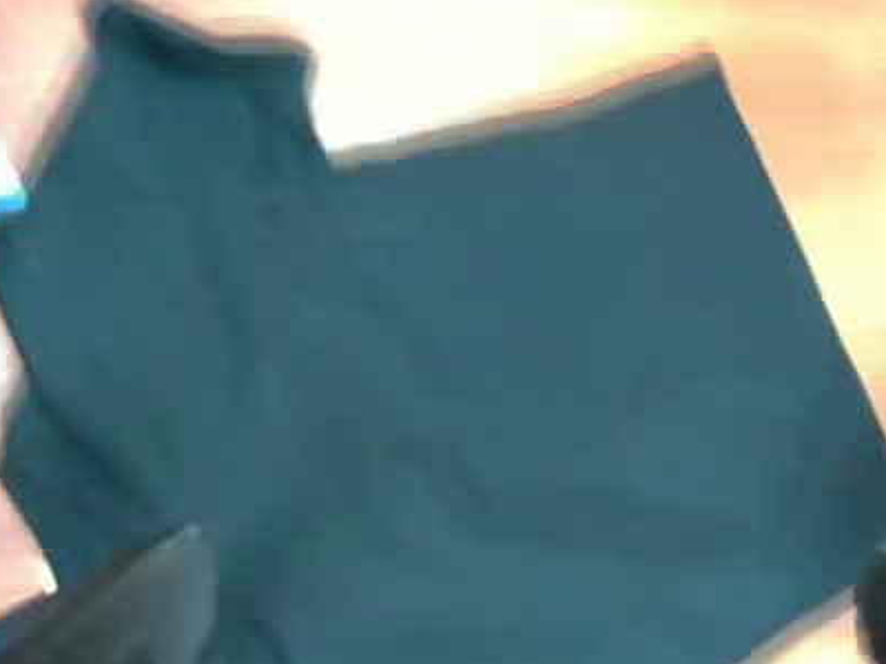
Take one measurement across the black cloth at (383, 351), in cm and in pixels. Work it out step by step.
Real span ~ 61.5 cm
Endpoints: (20, 348), (846, 356)
Span in pixels = sqrt((846 - 20)**2 + (356 - 348)**2) = 826 px
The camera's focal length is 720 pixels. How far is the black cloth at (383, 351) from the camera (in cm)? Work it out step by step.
Depth = focal length * real span / span in pixels = 720 * 61.5 / 826 = 53.6 cm
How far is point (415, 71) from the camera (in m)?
0.536
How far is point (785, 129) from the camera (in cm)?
68.8
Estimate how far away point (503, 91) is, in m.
0.565
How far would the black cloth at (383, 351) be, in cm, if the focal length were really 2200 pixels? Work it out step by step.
Depth = focal length * real span / span in pixels = 2200 * 61.5 / 826 = 163.8 cm
